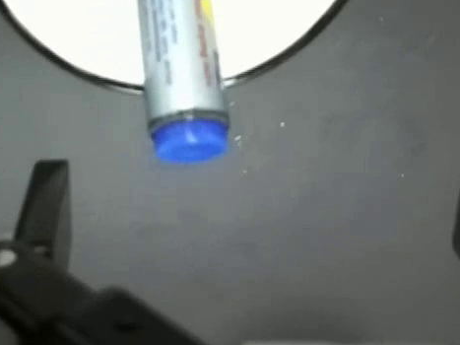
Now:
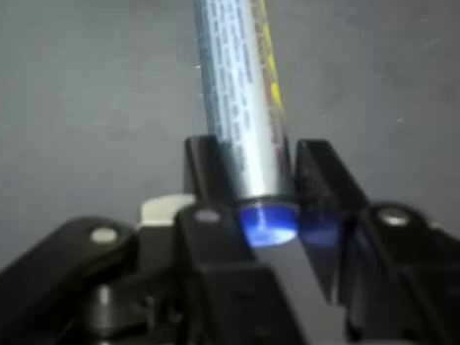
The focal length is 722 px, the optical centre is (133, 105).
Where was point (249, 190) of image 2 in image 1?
moved
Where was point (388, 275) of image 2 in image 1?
on the gripper
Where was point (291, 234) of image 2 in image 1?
moved
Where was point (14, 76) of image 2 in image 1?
[6, 180]
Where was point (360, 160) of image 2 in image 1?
[450, 219]
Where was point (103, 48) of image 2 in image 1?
[115, 132]
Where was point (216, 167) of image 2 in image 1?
on the gripper
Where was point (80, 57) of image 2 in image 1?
[86, 146]
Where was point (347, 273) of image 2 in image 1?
on the gripper
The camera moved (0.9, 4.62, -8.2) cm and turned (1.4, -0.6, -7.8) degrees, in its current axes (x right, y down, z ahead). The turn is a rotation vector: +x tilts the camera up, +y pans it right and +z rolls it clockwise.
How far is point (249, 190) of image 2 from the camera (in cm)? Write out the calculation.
Same point in image 1: it moved, so can't triangulate
Depth by eye ~ 16.1 cm
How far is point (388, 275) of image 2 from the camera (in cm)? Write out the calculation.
Same point in image 1: it moves with the camera, so can't triangulate
Depth by eye ~ 11.0 cm
